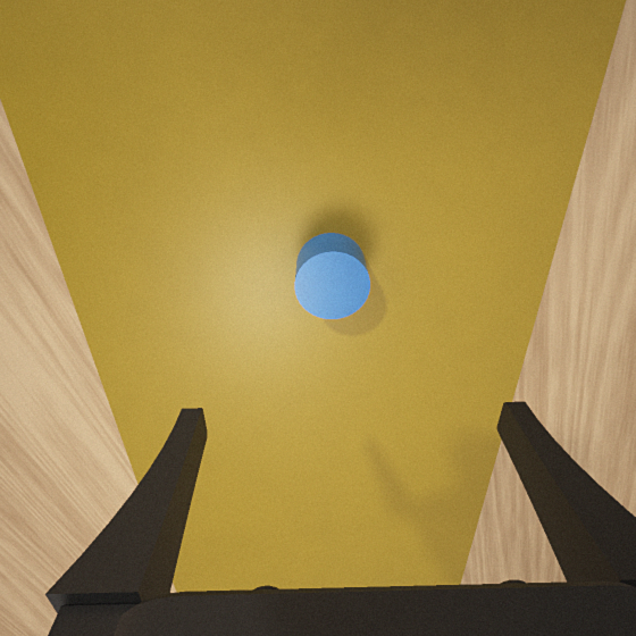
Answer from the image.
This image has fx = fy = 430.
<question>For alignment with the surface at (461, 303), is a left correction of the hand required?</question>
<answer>no</answer>
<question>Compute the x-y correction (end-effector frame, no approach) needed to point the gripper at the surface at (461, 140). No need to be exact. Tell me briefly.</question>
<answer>6 cm right and 5 cm up.</answer>
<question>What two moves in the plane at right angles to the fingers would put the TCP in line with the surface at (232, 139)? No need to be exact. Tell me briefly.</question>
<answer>The move is 4 cm left and 5 cm up.</answer>
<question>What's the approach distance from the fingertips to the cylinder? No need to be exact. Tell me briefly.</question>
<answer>9 cm more.</answer>
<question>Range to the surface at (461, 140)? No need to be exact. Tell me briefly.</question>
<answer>The surface at (461, 140) sits about 19 cm away.</answer>
